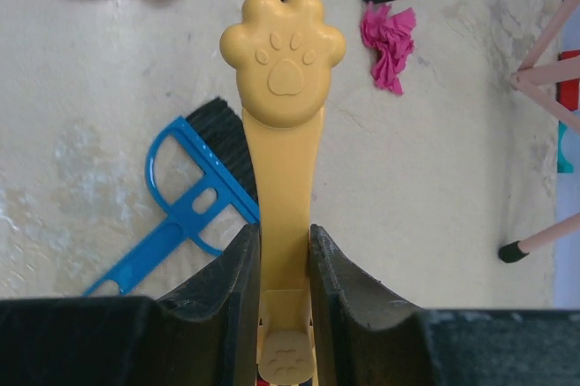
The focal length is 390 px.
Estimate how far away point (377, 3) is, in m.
0.314
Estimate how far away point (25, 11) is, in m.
0.212
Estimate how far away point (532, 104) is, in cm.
43.9
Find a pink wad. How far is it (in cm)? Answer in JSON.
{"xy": [385, 30], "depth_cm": 30.8}
